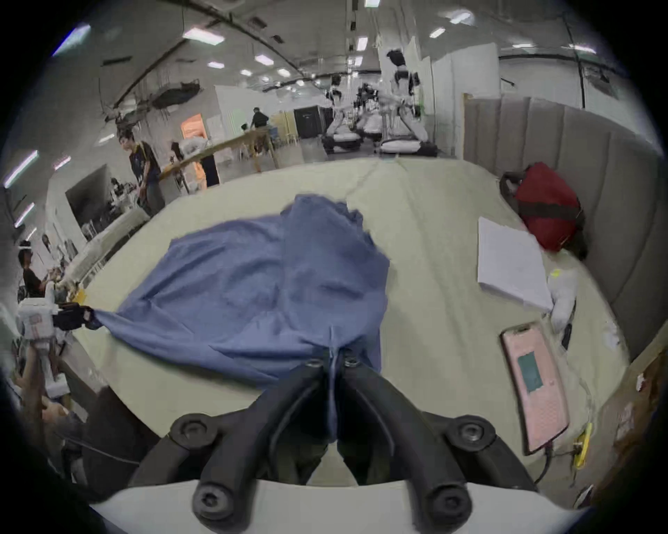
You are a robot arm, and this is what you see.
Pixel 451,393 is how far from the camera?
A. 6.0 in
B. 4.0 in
A
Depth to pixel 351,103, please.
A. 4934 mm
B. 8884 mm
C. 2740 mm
C
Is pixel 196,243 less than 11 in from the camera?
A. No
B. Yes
A
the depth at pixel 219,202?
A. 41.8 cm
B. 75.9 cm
B
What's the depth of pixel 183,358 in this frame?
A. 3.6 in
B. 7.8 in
B
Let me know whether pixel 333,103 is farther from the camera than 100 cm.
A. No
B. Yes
B
